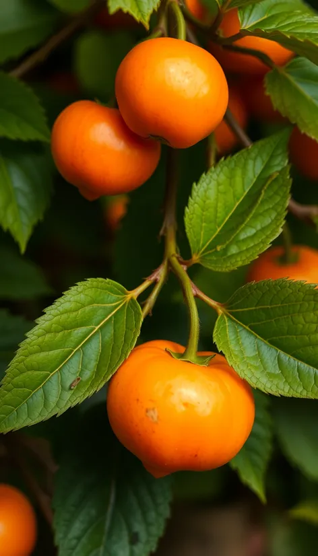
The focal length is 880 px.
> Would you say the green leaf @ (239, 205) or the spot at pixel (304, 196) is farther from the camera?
That's the spot at pixel (304, 196).
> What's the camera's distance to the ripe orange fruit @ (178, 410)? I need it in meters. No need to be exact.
Its depth is about 0.38 meters.
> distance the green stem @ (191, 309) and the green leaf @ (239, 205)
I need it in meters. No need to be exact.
Looks like 0.07 meters.
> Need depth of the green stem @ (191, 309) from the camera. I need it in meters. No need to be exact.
0.42 meters, roughly.
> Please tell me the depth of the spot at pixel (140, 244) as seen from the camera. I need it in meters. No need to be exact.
About 0.56 meters from the camera.
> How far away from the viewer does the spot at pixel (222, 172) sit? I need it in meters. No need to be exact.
Close to 0.45 meters.
